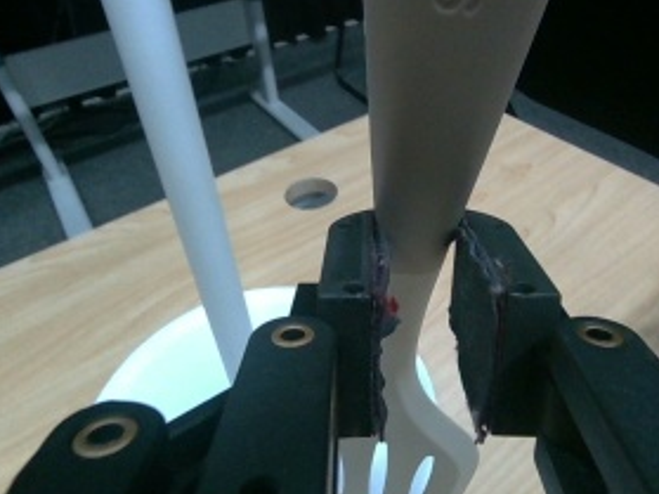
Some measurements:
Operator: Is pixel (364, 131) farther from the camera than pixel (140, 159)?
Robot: No.
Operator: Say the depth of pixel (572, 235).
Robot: 41.3 cm.
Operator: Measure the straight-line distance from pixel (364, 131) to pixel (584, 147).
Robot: 119.2 cm.
